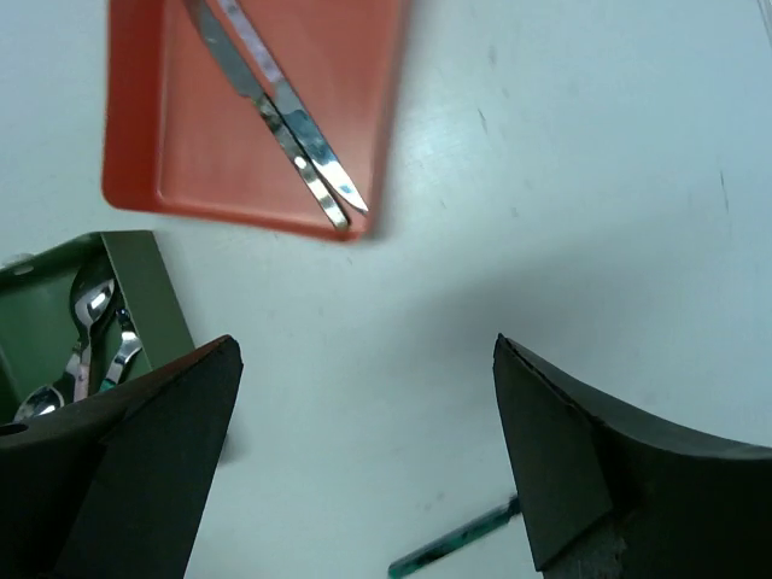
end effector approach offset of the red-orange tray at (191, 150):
0.234 meters
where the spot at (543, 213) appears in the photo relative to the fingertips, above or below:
above
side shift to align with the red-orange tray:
0.146 meters to the left
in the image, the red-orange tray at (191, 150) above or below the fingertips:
above
